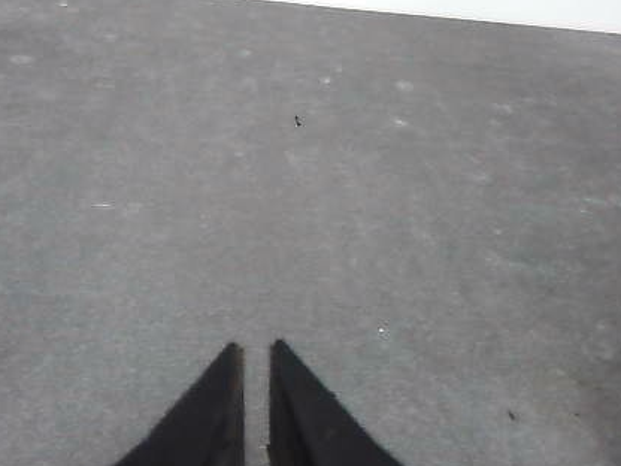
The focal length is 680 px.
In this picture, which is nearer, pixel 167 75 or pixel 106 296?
pixel 106 296

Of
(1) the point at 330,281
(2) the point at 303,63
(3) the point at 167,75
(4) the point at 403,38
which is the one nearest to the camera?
(1) the point at 330,281

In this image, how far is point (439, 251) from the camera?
371 mm

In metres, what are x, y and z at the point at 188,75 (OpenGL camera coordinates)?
(-0.094, 0.122, -0.514)

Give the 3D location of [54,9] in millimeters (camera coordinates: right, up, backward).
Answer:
(-233, 203, -594)

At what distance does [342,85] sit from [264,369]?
31.2 centimetres

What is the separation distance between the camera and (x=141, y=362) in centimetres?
27.5

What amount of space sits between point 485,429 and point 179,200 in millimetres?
195

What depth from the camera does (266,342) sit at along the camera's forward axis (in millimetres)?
295

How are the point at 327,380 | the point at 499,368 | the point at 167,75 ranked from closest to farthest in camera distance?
the point at 327,380 < the point at 499,368 < the point at 167,75

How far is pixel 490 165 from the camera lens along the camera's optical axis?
0.460 metres

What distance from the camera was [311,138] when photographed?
1.501 ft

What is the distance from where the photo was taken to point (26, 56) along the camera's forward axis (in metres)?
0.502

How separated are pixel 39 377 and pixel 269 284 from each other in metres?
0.113

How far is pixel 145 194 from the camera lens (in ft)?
1.223

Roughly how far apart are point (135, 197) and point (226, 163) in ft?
0.220

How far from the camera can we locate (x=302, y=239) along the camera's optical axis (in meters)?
0.360

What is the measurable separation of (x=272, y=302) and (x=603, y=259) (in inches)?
7.54

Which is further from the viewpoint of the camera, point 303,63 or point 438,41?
point 438,41

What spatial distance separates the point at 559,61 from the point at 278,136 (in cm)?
33.4

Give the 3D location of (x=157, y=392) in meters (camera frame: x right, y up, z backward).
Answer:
(-0.060, -0.062, -0.264)

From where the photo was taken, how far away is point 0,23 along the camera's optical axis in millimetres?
550
